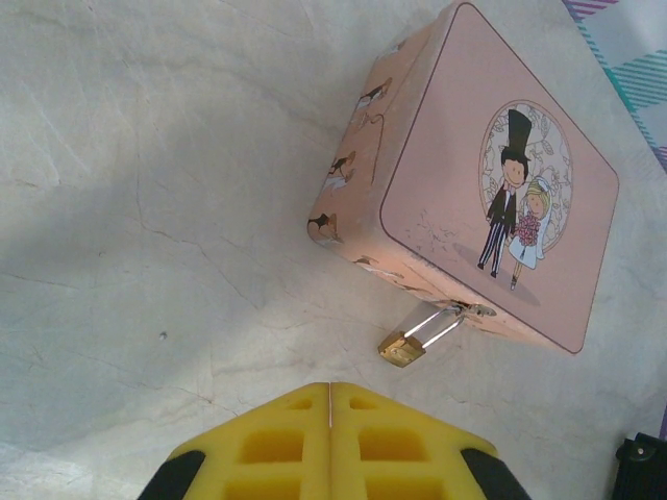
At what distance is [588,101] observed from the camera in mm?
512

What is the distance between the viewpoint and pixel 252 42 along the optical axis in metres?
0.282

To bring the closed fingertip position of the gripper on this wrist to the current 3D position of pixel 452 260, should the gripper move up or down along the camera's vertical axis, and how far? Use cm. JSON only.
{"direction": "up", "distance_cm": 2.9}

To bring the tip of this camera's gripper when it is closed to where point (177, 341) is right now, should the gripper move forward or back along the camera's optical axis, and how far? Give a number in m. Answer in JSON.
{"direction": "forward", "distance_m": 0.164}

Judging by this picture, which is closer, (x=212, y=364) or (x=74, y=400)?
(x=74, y=400)

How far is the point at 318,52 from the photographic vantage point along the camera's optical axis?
309 mm

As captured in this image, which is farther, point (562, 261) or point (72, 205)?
point (562, 261)

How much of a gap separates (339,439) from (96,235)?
21.8cm

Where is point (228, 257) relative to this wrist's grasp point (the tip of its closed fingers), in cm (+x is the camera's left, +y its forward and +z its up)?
(6.7, 18.1, 3.1)

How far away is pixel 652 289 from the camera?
1.991 feet

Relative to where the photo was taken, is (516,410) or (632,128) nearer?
(516,410)

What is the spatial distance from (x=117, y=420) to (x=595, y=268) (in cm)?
38.4

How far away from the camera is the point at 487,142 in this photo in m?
0.279

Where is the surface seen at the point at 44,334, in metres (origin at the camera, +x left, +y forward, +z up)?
(0.154, 0.220, -0.045)

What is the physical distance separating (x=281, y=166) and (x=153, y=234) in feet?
0.327

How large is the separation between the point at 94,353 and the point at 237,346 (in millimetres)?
85

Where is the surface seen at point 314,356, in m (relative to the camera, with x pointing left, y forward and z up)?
(0.010, 0.307, -0.079)

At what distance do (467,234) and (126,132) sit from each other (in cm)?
22.1

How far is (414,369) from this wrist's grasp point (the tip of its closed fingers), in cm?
28.5

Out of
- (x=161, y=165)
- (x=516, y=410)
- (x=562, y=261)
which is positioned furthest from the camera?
(x=516, y=410)

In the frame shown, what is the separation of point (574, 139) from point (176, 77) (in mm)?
310

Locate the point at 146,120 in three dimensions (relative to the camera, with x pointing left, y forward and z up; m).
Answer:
(0.110, 0.247, 0.080)

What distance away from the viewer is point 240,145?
0.277 metres

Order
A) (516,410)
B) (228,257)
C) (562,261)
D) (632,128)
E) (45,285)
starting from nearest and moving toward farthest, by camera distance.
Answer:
(45,285)
(228,257)
(562,261)
(516,410)
(632,128)

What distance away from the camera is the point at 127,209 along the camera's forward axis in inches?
9.50

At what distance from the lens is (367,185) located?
250 mm

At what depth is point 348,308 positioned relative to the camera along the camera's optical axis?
0.323 metres
